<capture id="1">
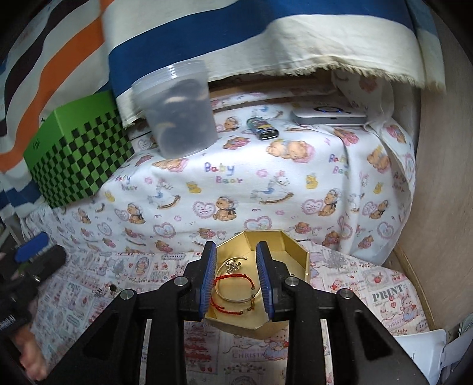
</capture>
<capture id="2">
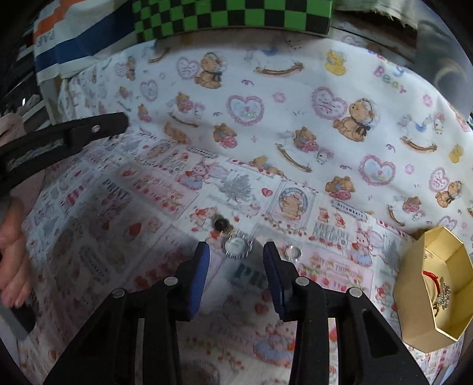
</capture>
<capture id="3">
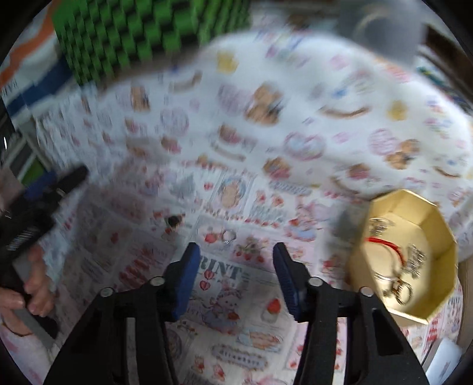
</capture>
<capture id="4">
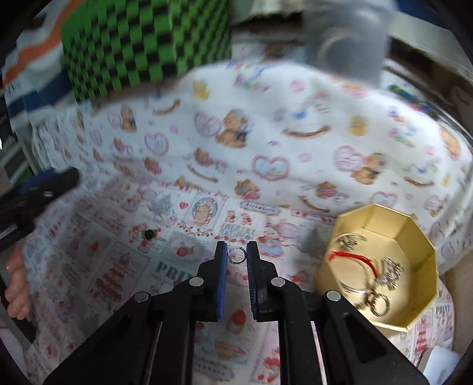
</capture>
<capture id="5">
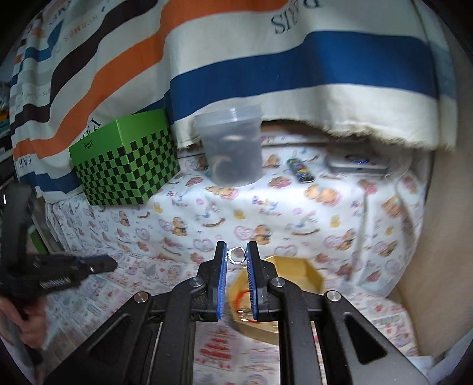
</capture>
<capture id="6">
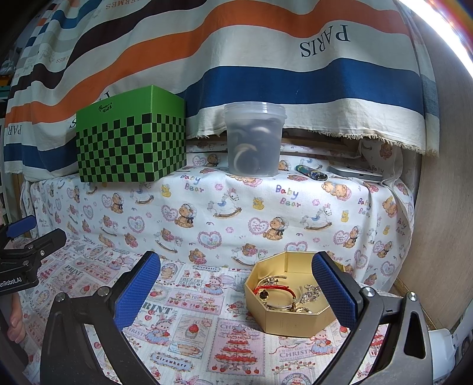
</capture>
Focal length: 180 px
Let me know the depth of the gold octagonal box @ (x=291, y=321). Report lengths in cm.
14.0 cm

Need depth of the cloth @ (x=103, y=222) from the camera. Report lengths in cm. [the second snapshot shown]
13.6 cm

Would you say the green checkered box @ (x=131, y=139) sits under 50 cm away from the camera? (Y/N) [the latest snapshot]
Y

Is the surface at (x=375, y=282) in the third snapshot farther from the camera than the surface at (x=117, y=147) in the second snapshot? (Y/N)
N

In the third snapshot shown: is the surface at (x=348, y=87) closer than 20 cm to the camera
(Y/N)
Y

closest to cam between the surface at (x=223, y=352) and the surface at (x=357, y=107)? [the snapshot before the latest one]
the surface at (x=357, y=107)

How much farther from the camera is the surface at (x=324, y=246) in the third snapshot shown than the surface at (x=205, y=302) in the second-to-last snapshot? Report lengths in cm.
7.8 cm

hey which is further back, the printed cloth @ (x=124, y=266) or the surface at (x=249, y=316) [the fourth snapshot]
the printed cloth @ (x=124, y=266)

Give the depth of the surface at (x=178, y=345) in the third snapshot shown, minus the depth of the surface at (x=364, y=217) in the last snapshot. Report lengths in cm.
-12.6 cm

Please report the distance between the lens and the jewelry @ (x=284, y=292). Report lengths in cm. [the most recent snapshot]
21.5 cm

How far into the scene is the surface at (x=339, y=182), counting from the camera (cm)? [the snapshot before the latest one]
20.3 cm

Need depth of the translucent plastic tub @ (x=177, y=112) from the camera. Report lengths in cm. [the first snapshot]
17.0 cm

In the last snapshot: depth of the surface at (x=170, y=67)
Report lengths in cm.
27.7 cm

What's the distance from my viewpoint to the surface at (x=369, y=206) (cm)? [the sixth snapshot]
22.2 cm

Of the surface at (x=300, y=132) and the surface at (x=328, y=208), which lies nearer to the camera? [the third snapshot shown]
the surface at (x=300, y=132)

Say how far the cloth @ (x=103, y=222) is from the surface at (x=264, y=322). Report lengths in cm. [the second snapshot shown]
15.9 cm

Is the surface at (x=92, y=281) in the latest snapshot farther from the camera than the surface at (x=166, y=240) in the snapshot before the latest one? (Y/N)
N

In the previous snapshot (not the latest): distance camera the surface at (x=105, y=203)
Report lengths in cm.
27.2 cm

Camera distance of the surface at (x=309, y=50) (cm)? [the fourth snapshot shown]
10.9 cm

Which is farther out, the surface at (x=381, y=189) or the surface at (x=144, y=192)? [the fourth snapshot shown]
the surface at (x=144, y=192)

